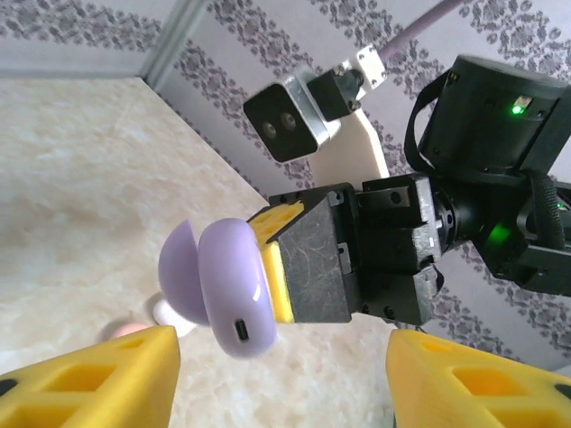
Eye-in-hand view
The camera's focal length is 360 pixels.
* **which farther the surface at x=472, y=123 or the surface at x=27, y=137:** the surface at x=27, y=137
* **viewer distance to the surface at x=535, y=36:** 0.530 m
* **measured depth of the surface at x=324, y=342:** 0.517 m
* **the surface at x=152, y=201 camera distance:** 0.482 m
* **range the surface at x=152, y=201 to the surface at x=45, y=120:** 0.169 m
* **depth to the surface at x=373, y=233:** 0.170 m
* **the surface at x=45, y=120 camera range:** 0.451 m
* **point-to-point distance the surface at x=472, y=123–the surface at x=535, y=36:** 0.482 m
